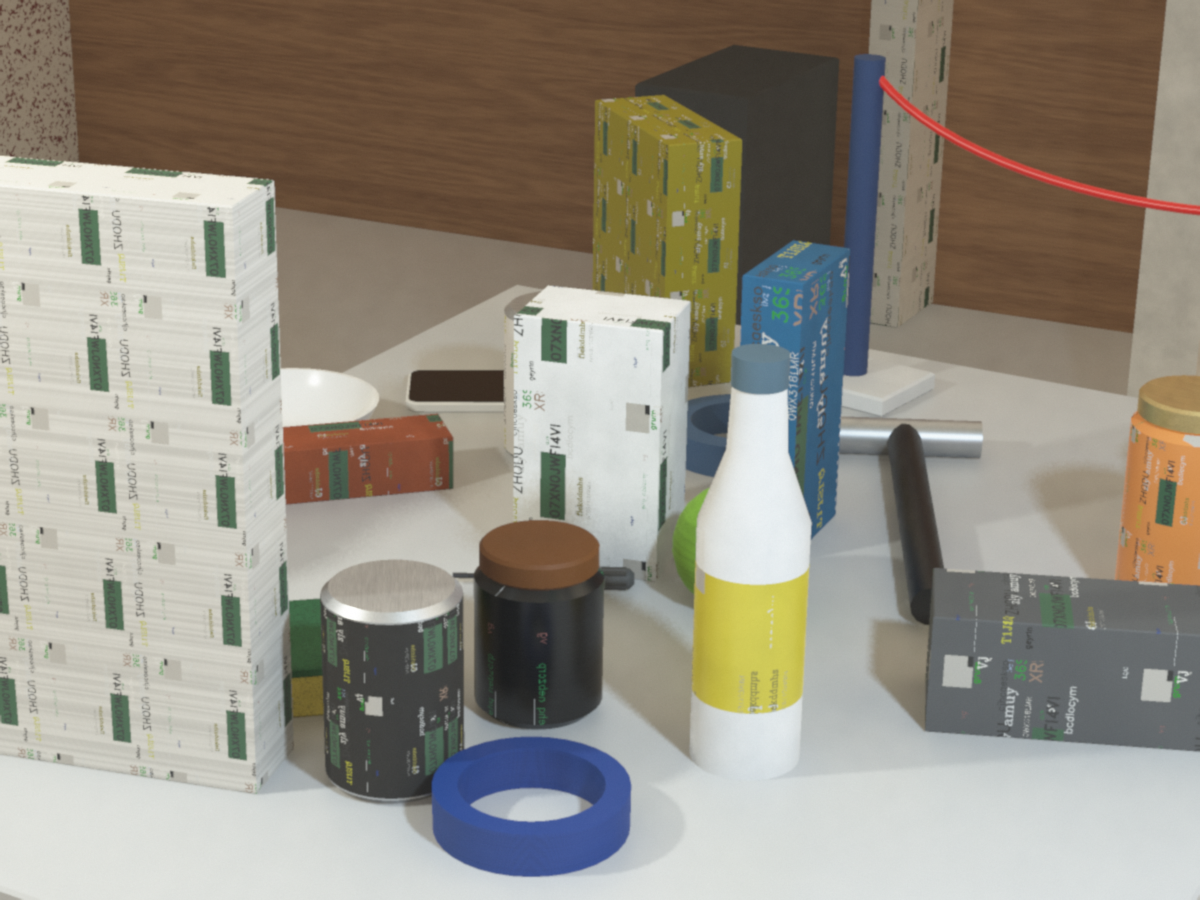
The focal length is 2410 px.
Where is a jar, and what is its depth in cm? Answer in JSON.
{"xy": [538, 624], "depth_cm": 130.5}
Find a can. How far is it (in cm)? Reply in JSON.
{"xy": [391, 677], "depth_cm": 122.5}
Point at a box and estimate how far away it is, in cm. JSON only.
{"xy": [670, 218], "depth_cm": 180.3}
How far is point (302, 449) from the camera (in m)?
1.619
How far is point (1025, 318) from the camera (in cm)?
446.9
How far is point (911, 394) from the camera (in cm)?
183.4
